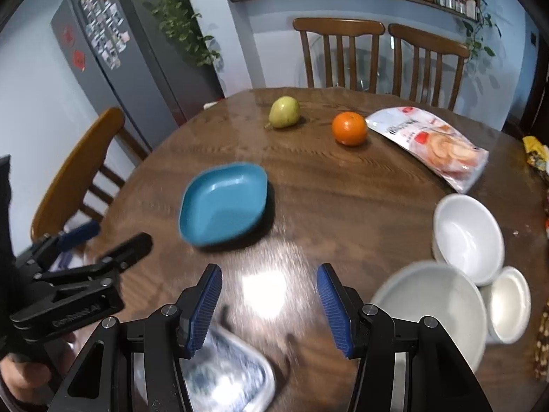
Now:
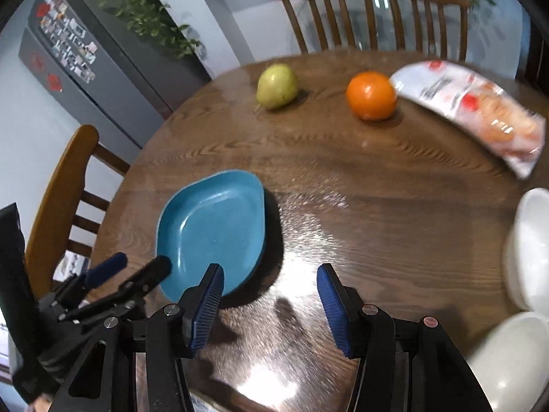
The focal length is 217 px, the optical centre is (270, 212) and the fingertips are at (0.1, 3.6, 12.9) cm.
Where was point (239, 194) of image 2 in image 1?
[248, 181]
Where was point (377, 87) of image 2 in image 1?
[353, 123]
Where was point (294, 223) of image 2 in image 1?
[283, 204]
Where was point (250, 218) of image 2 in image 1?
[255, 197]
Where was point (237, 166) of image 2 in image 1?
[249, 162]
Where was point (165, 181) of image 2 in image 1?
[187, 165]
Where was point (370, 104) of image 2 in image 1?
[347, 134]
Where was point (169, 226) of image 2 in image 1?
[192, 197]
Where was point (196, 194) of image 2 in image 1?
[215, 177]
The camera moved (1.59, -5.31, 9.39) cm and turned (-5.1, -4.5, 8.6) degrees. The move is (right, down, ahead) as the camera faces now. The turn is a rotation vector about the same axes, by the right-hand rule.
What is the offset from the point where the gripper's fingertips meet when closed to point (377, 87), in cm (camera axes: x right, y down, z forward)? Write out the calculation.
In image 1: (353, 123)
Lens distortion: too large to triangulate
Depth ≈ 18.2 cm
Right of the camera ≈ 11.3 cm
Down from the camera ≈ -13.3 cm
From the fingertips = (right, down, depth) − fingertips = (11.3, -13.3, 18.2) − (0.1, 3.6, 12.9) = (11.2, -16.9, 5.3) cm
If I closed now, would that point be between the fingertips? no
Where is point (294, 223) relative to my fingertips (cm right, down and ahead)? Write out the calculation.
In image 1: (283, 204)
Lens distortion: small
Corrected for the turn = (283, 204) rotated by (5.1, 4.5, -8.6) degrees = (298, 181)
Disparity in y = 181 − 223 = -42 px
Pixels from centre = 181 − 212 = -31 px
Depth = (focal length × move down − pixels from centre × move ahead) ÷ disparity = (217 × (-5.31) − (-31) × 9.39) ÷ (-42) = (-1152.27 − (-291.09)) ÷ (-42) = -861.18 ÷ (-42) = 20.5 cm
Right of the camera = (x − centre x) × depth ÷ focal length = (294 − 270) × 20.5 ÷ 217 = 2.3 cm
Down from the camera = (y − centre y) × depth ÷ focal length = (223 − 212) × 20.5 ÷ 217 = 1.0 cm
From the fingertips = (right, down, depth) − fingertips = (2.3, 1.0, 20.5) − (0.1, 3.6, 12.9) = (2.2, -2.6, 7.6) cm
If I closed now, would that point be between the fingertips? no
